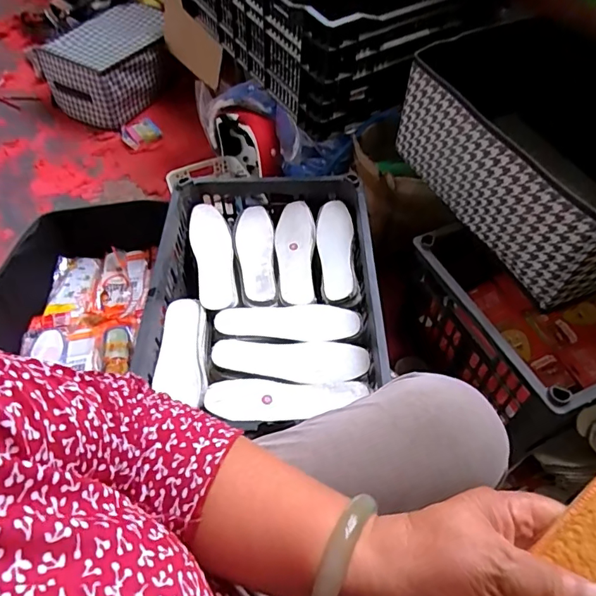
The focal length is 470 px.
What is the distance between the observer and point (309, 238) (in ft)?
2.812

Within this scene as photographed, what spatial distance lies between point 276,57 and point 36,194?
0.816 m

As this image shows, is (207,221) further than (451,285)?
Yes

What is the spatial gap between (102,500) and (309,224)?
0.692 meters

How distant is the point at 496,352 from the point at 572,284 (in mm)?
138

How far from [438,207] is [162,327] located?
538 mm

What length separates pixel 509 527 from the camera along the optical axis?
0.253 metres

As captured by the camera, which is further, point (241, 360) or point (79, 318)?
point (79, 318)

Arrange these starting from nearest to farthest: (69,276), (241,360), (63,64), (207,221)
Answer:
1. (241,360)
2. (207,221)
3. (69,276)
4. (63,64)

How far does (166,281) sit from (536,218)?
557 mm

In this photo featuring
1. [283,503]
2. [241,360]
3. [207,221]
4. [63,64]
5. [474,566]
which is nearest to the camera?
[474,566]

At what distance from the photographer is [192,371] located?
0.697 metres

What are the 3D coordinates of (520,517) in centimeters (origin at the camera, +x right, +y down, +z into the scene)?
(12.1, 11.9, 25.7)

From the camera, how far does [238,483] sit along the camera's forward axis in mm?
288

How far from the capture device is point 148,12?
61.88 inches

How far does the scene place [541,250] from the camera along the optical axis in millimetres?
645

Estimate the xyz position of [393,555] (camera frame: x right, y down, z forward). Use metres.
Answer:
(0.050, 0.134, 0.245)

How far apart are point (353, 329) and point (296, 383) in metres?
0.129

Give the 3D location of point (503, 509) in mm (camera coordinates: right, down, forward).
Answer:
(113, 116, 260)

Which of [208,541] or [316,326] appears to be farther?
[316,326]

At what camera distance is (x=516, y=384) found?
0.676 meters

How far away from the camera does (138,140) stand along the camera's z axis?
4.730 feet

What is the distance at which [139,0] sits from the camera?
160.0 cm
